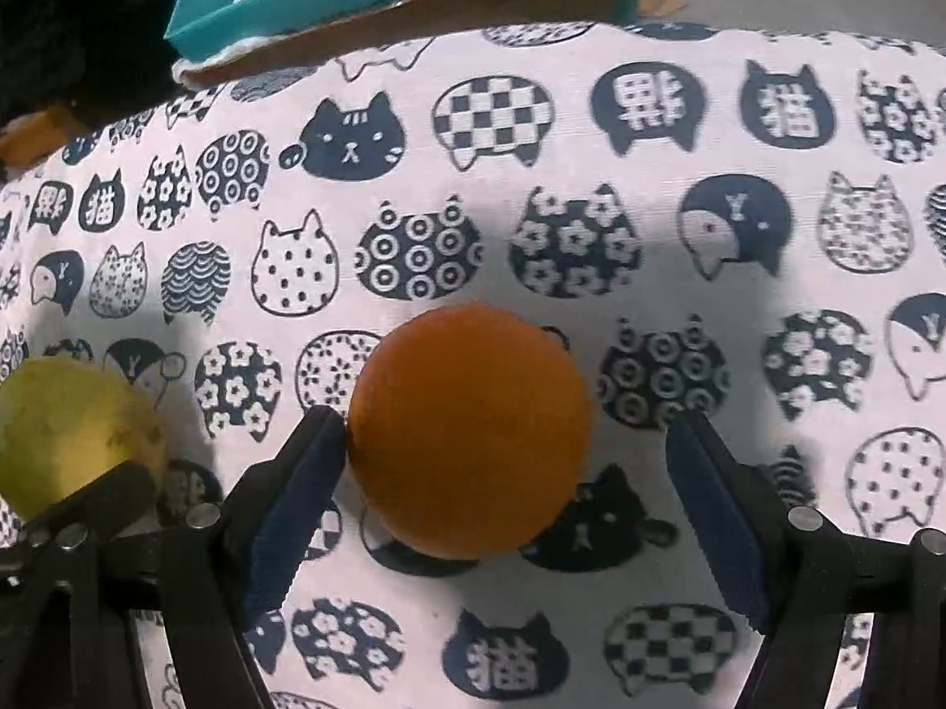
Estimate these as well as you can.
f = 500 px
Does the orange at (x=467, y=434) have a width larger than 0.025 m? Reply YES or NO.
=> YES
